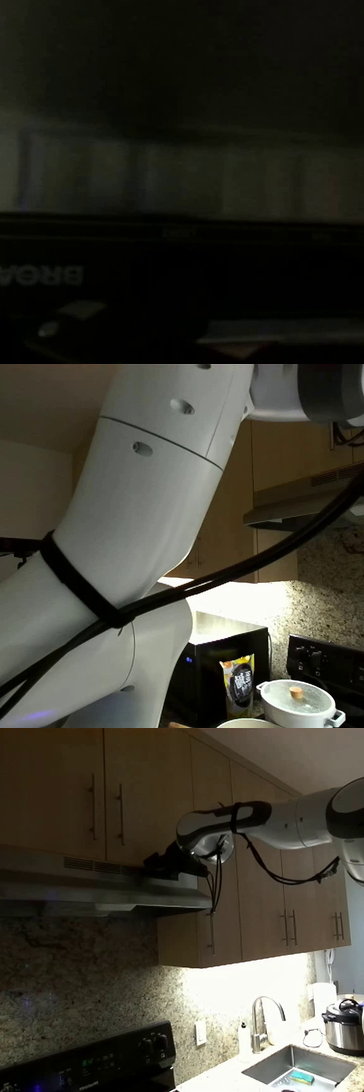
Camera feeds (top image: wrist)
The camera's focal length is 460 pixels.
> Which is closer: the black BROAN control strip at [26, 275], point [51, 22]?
point [51, 22]
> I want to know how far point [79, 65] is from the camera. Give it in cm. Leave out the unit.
12
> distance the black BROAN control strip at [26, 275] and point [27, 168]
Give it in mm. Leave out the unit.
30
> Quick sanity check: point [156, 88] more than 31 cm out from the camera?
no
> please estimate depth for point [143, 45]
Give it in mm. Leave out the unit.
110
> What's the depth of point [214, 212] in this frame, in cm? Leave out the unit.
14
